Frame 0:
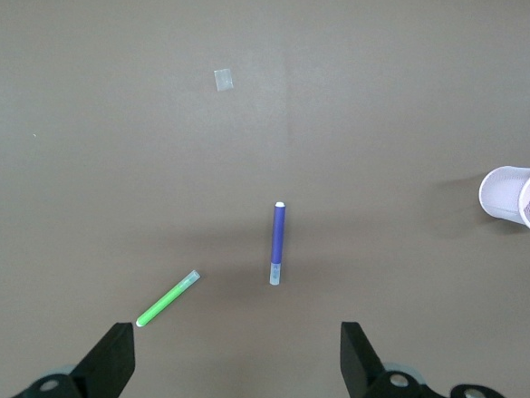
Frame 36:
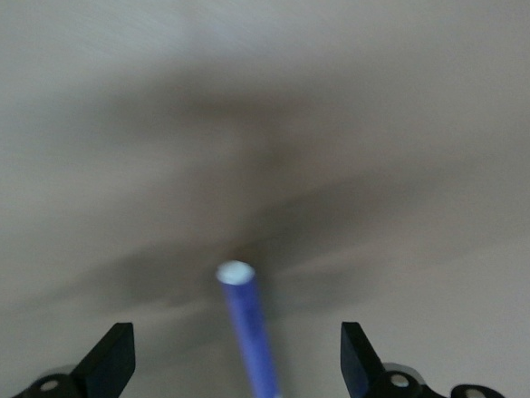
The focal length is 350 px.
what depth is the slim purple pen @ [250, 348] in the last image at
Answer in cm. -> 19
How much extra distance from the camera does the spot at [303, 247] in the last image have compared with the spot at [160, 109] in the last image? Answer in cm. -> 3
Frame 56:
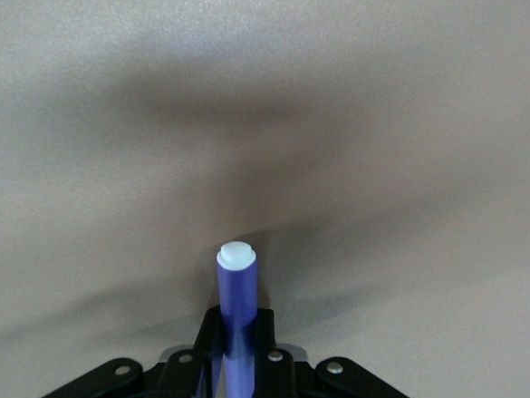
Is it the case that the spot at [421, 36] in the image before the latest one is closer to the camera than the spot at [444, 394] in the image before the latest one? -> Yes
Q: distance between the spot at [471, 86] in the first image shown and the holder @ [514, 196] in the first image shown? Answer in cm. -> 17
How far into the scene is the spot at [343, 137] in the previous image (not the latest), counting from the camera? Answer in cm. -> 16
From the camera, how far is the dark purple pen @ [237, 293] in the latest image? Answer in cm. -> 13
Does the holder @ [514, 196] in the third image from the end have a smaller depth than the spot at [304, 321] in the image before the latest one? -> No
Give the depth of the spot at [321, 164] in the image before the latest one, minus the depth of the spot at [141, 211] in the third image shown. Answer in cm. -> 4
